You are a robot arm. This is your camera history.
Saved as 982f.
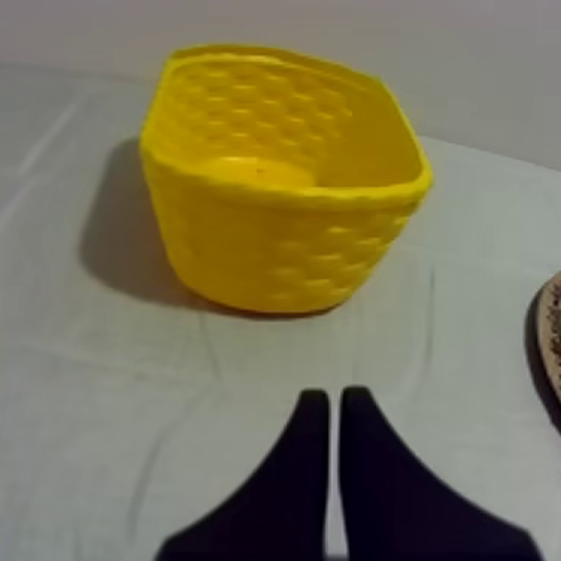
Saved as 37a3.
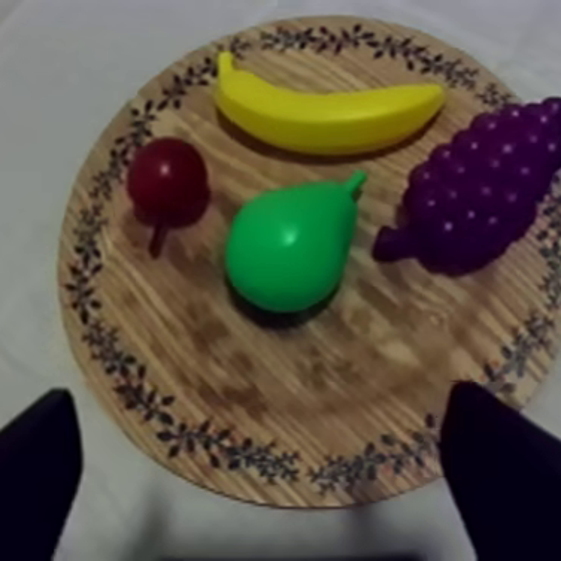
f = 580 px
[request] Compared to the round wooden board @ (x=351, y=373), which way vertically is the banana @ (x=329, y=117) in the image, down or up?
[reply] up
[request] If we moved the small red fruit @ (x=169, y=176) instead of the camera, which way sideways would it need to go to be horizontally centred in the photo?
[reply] right
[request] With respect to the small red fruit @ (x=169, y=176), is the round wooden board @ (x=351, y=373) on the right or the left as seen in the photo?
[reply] right
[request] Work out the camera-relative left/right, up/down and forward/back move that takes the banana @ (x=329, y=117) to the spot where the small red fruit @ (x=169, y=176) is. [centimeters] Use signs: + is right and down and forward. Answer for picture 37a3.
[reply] (-9.4, 3.6, 0.1)
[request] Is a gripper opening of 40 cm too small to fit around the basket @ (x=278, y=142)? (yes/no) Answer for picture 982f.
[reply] no
